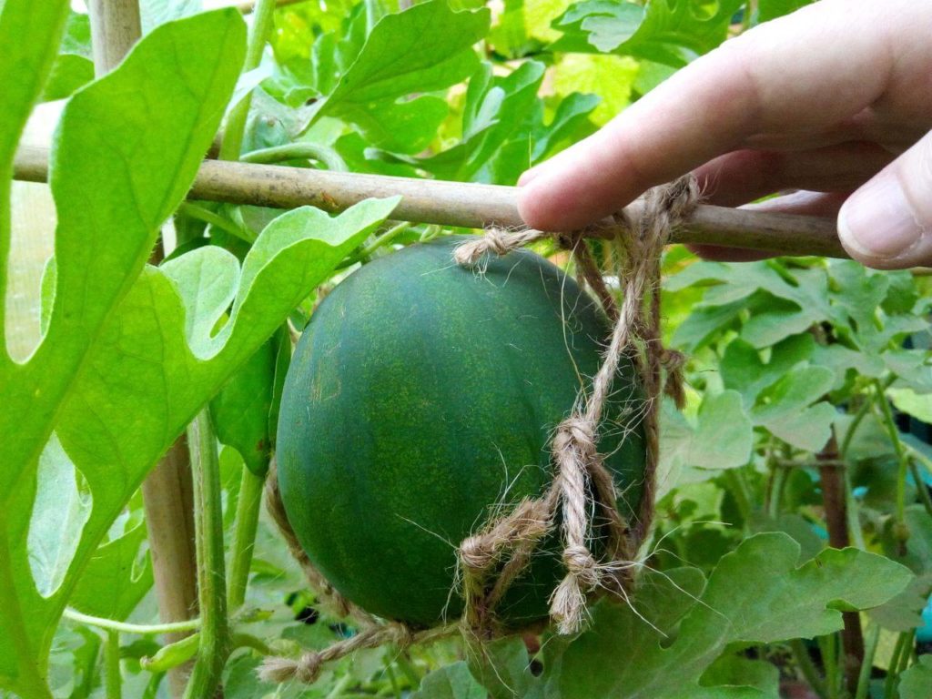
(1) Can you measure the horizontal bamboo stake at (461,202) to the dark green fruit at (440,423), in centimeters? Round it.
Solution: 5 centimeters
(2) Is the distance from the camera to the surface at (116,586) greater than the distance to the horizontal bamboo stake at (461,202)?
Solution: yes
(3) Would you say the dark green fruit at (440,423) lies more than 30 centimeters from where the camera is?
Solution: no
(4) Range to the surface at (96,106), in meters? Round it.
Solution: 0.21 meters
